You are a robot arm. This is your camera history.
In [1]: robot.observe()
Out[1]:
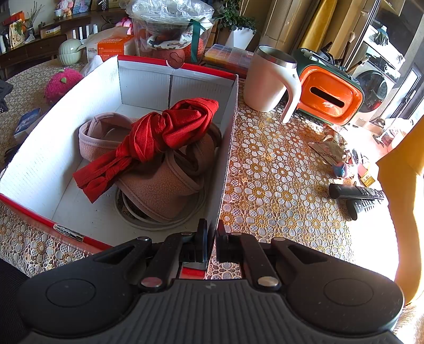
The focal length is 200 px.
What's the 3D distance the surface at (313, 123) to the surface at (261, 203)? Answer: 304 mm
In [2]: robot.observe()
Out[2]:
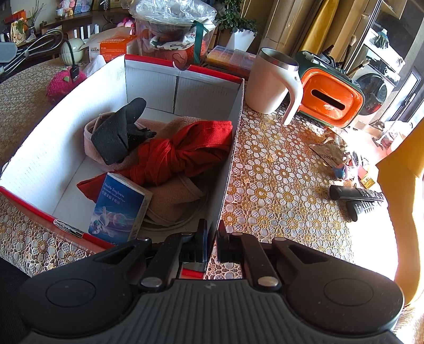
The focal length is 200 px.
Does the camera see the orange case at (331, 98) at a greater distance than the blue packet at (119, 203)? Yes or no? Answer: yes
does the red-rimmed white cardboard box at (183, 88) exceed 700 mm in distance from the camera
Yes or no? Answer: no
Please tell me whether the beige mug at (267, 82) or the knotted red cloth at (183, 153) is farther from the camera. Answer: the beige mug
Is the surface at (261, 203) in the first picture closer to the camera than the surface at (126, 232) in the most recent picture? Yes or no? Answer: no
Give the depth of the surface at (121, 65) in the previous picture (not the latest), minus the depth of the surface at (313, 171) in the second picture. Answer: -76 mm
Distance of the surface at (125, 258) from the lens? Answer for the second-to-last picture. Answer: 67 mm
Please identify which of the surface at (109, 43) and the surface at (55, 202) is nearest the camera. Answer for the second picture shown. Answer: the surface at (55, 202)
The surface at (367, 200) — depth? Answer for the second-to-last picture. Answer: 311 mm
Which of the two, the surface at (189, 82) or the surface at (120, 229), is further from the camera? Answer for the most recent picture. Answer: the surface at (189, 82)
